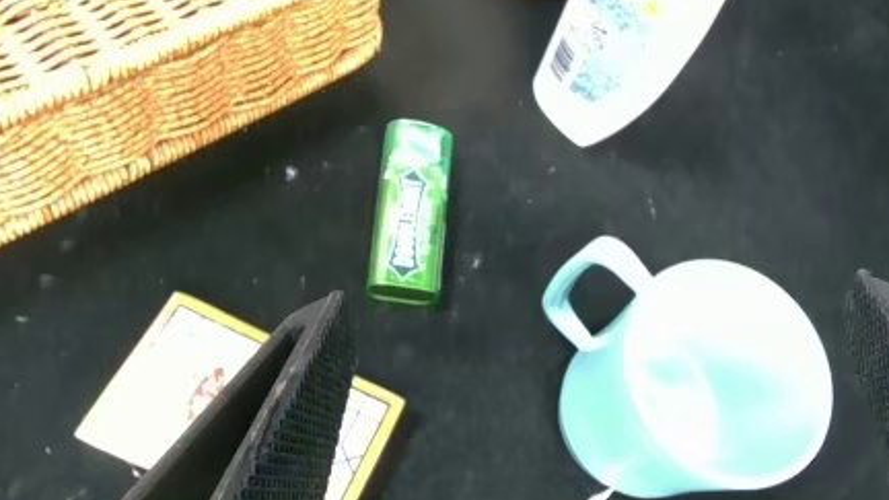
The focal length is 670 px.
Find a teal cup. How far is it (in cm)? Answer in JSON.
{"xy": [696, 383], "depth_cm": 28.0}
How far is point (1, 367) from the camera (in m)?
0.241
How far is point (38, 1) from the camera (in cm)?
27.6
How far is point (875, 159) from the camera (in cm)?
40.7
